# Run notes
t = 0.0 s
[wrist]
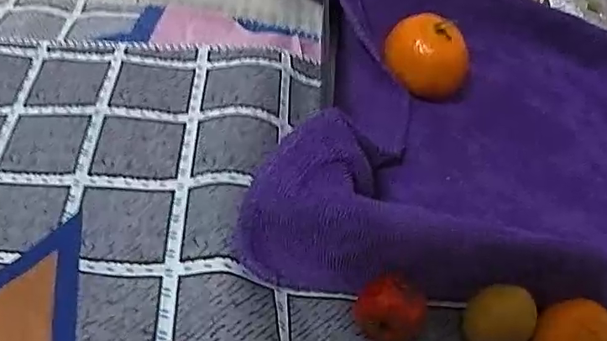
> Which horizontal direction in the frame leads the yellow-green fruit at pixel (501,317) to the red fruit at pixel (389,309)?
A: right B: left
B
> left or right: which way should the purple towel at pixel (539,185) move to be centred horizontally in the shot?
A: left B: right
A
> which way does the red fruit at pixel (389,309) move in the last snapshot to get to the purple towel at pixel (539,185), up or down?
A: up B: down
A
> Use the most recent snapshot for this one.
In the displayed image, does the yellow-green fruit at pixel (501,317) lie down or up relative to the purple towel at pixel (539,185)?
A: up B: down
B
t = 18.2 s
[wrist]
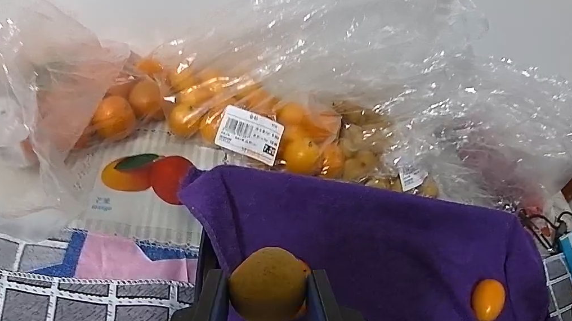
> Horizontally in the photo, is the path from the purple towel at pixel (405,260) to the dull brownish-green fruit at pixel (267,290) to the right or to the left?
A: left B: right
A
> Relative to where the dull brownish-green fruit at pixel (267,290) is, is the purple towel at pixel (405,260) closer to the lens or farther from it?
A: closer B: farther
B
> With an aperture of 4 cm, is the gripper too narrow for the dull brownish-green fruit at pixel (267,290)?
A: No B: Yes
A
